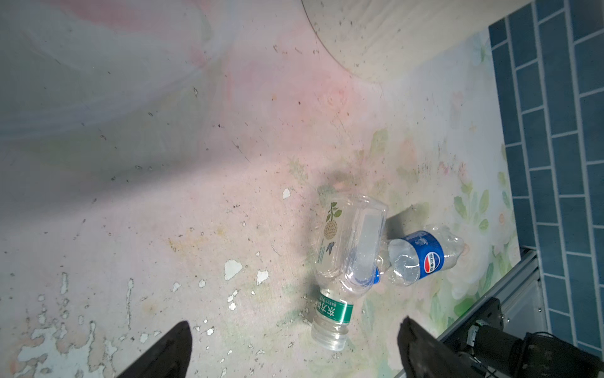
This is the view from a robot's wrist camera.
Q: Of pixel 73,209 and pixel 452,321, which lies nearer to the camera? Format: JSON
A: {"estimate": "pixel 73,209"}
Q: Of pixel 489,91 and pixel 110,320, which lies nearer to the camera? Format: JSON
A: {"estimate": "pixel 110,320"}
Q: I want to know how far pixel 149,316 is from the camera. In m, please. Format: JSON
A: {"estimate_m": 0.196}
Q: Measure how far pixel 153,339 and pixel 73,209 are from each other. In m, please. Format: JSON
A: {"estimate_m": 0.127}
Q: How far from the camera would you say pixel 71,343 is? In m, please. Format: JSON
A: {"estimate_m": 0.174}
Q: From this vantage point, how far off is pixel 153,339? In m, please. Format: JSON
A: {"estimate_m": 0.197}
